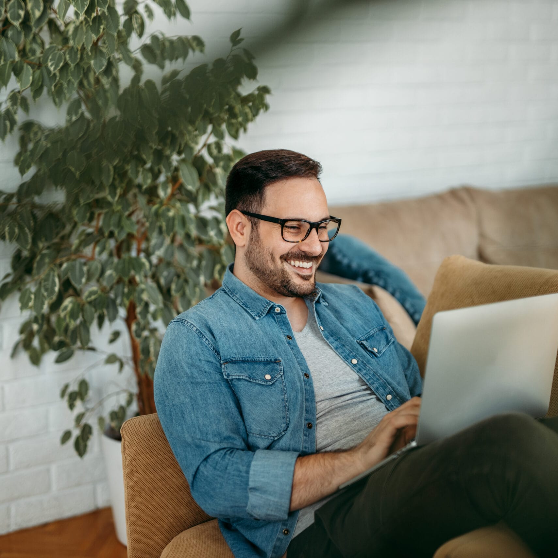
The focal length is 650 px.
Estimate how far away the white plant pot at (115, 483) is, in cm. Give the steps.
Endpoints: (110, 438), (125, 545)
Actual size: about 29.1 cm
Apparent size = sqrt((125 - 110)^2 + (545 - 438)^2) = 108 px
Distance from the camera = focal length * actual size / apparent size = 650 * 29.1 / 108 = 175.1 cm
